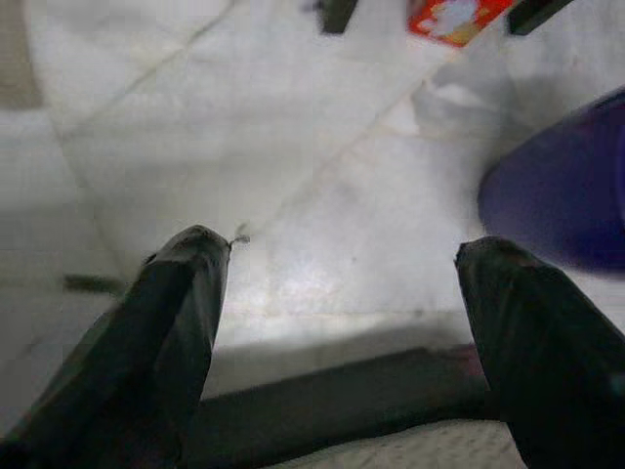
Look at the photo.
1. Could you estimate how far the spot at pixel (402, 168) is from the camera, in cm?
66.6
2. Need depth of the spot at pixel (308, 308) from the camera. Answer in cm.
62.7
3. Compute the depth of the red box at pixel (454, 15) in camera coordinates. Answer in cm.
58.6
